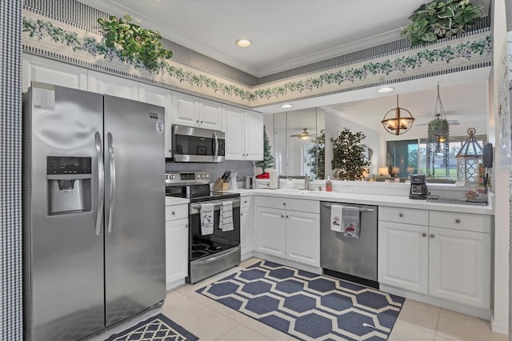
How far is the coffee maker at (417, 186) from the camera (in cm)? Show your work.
Edges: (418, 174), (418, 199)
Physical size: about 25.6 cm
Size in the image = 199 - 174 = 25 px
Focal length: about 270 px
Distance from the camera = focal length * physical size / size in the image = 270 * 25.6 / 25 = 276.5 cm
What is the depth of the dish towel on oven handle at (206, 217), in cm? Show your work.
Edges: (207, 203), (206, 235)
Physical size: about 34.3 cm
Size in the image = sqrt((207 - 206)^2 + (235 - 203)^2) = 32 px
Distance from the camera = focal length * physical size / size in the image = 270 * 34.3 / 32 = 289.4 cm
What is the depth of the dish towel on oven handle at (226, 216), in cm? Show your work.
Edges: (226, 201), (226, 231)
Physical size: about 35.1 cm
Size in the image = 231 - 201 = 30 px
Distance from the camera = focal length * physical size / size in the image = 270 * 35.1 / 30 = 315.9 cm
